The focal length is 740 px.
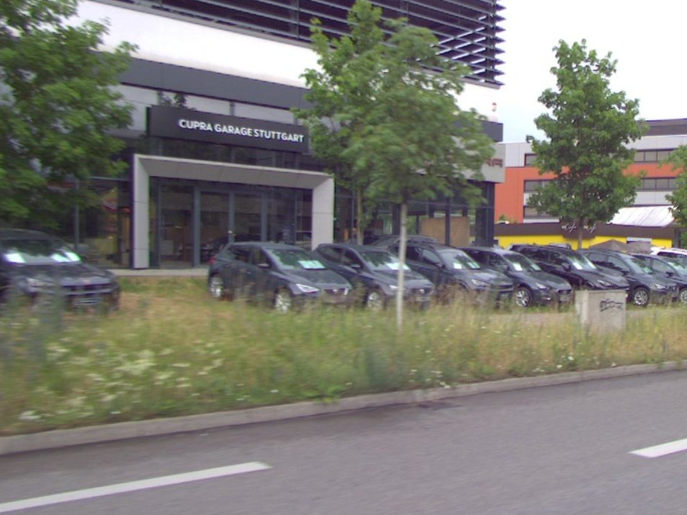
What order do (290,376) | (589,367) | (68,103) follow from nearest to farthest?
(290,376)
(589,367)
(68,103)

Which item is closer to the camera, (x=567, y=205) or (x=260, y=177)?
(x=567, y=205)

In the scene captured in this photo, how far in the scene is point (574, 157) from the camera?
93.4ft

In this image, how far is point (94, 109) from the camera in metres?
16.7

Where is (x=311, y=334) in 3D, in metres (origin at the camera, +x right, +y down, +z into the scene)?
(-0.40, 0.99, 10.03)

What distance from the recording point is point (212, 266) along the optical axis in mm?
18500

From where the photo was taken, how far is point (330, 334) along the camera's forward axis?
373 inches

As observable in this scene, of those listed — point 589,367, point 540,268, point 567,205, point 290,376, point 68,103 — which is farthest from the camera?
point 567,205

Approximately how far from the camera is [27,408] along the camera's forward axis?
710 centimetres

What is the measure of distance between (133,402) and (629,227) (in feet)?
179

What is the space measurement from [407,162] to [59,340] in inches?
209

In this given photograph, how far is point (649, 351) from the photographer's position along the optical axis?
38.6 ft

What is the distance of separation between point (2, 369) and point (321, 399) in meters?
3.06

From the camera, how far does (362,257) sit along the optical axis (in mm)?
18484

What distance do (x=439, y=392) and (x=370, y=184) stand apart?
12.0 ft

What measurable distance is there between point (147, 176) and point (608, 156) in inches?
635

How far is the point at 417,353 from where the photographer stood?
9.88 metres

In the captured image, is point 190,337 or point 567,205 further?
point 567,205

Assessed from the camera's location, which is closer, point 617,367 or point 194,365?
point 194,365

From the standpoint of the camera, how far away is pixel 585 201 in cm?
2703

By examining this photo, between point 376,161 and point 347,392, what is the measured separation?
10.0 feet

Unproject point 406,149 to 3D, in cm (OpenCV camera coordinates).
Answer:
(86, -140, 997)

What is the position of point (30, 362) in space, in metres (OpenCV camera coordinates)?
(-2.99, 0.99, 7.65)
